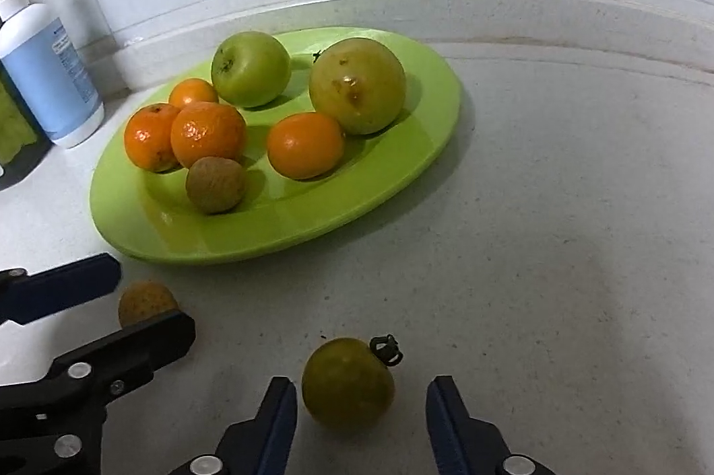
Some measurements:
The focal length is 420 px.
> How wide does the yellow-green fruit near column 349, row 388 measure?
2.7 cm
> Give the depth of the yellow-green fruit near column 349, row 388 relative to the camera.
11.4 cm
